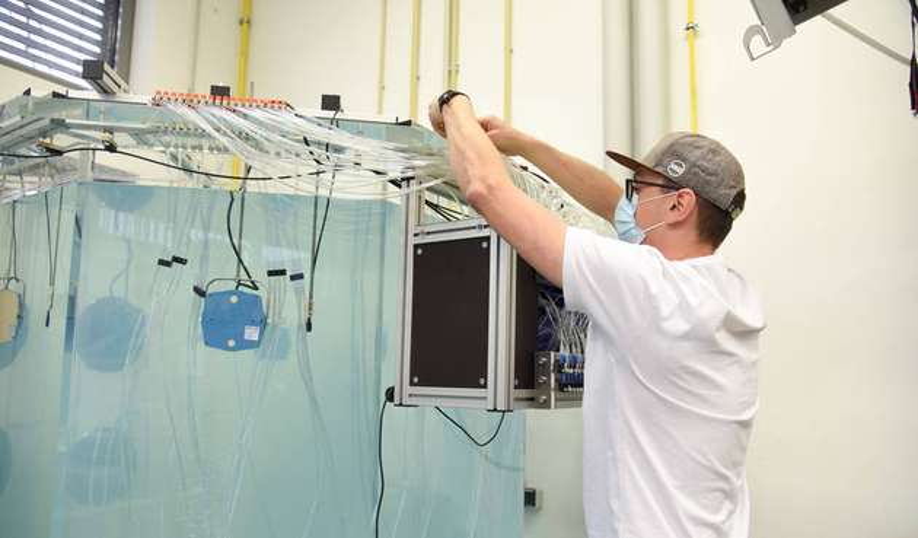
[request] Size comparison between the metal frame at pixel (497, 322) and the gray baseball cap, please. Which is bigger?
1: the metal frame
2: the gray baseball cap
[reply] 1: the metal frame
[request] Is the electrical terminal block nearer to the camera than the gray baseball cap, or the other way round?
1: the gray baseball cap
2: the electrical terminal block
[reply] 1: the gray baseball cap
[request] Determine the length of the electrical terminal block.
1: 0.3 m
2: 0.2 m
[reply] 1: 0.3 m
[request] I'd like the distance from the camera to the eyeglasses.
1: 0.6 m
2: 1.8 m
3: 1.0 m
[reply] 2: 1.8 m
